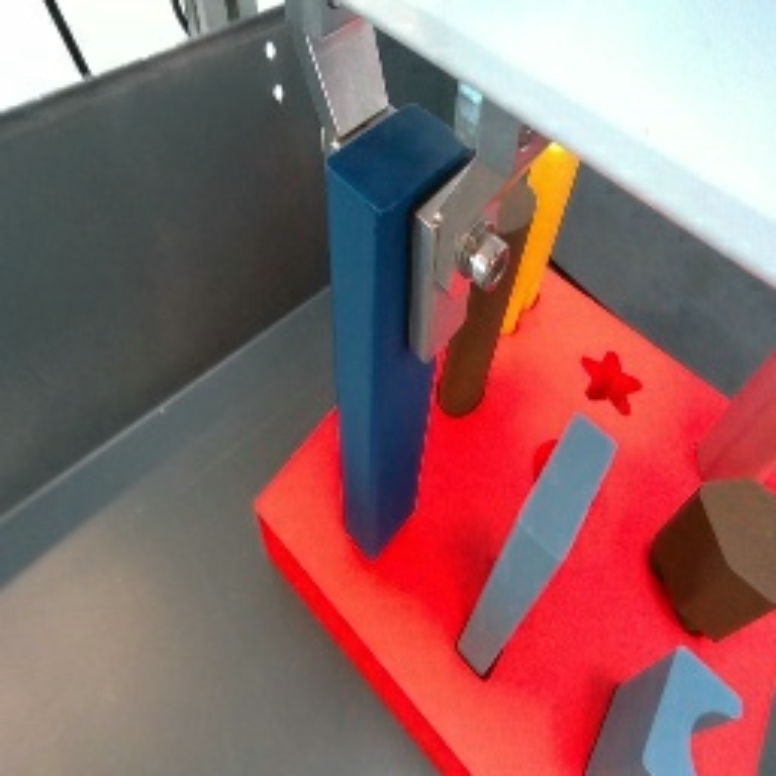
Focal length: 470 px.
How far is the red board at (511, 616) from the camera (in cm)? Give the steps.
Physical size ≈ 19.4 cm
Endpoints: (395, 709), (697, 470)
Apparent size = √((697 - 395)² + (709 - 470)²) = 385 px
Distance from the camera = focal length × physical size / apparent size = 470 × 19.4 / 385 = 23.7 cm
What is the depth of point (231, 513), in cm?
29.3
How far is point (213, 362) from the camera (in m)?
0.342
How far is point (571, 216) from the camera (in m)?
0.397
